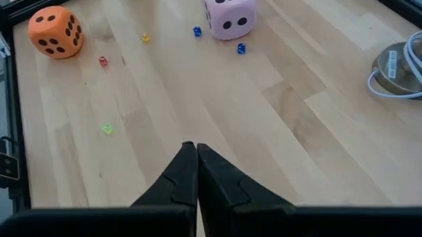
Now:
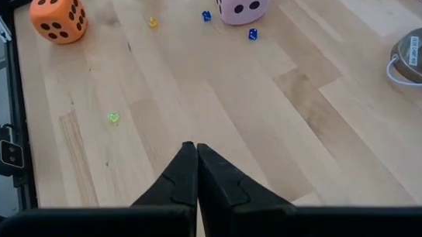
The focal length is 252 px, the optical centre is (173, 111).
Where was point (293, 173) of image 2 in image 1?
[280, 183]
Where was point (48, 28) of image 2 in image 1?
[45, 44]
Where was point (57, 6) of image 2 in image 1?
[54, 23]
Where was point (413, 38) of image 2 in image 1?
[391, 52]
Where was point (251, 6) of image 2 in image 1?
[239, 22]
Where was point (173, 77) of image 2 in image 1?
[165, 90]
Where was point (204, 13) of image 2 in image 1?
[195, 29]
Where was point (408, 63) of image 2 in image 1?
[387, 75]
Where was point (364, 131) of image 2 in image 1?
[347, 140]
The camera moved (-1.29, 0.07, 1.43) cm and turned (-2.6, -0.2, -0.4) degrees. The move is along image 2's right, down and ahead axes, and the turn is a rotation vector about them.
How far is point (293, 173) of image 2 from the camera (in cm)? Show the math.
Same point in image 1: (280, 183)
Lens distortion: small
Corrected for the turn = (280, 183) rotated by (2.6, 0.2, 0.4) degrees = (279, 172)
Parallax in x = 279 - 293 = -14 px
Pixels from centre = 279 - 173 = 106 px
Depth = (focal length × move right - pixels from centre × move ahead) / parallax = (252 × (-1.29) - 106 × 1.43) / (-14) = (-325.08 - 151.58) / (-14) = -476.66 / (-14) = 34.0 cm
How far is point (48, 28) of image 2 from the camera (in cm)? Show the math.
Same point in image 1: (45, 44)
Lens distortion: small
Corrected for the turn = (45, 44) rotated by (2.6, 0.2, 0.4) degrees = (45, 31)
Parallax in x = 45 - 48 = -3 px, too small to triangulate
Estimated depth ≈ 49.3 cm
